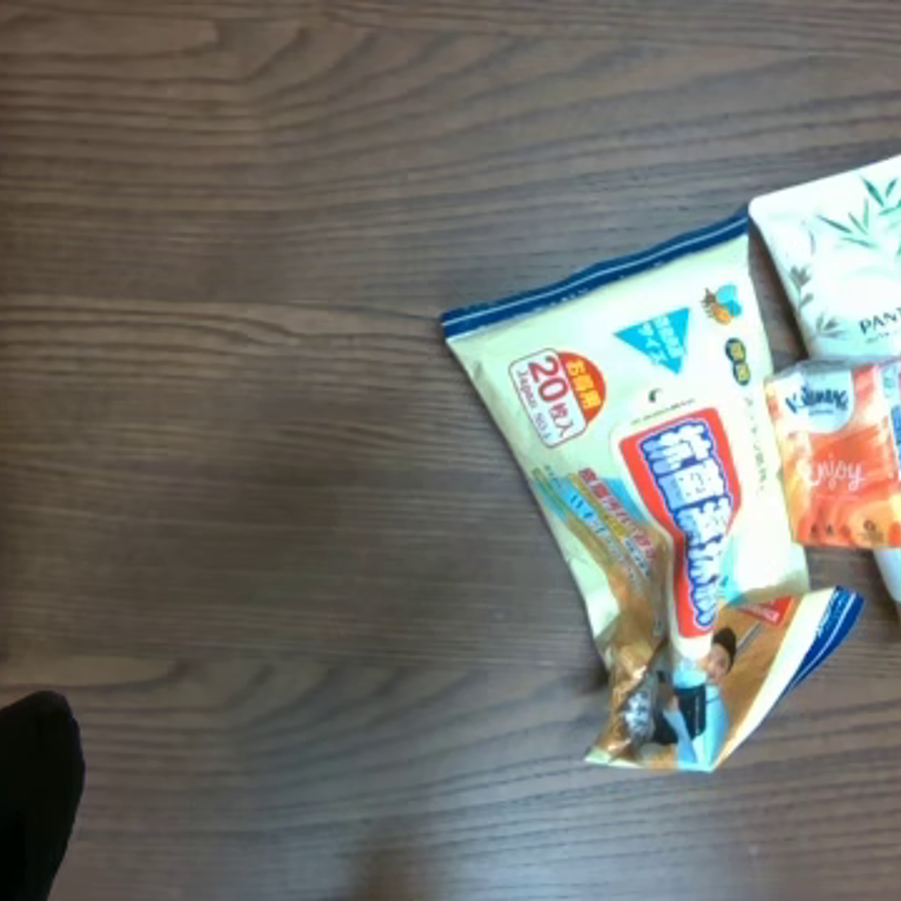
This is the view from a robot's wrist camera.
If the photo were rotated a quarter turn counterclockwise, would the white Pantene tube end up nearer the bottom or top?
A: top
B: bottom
A
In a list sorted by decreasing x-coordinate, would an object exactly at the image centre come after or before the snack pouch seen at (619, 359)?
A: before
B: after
B
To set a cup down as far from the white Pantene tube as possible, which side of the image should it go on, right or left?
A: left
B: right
A
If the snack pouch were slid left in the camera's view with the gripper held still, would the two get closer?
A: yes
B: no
A
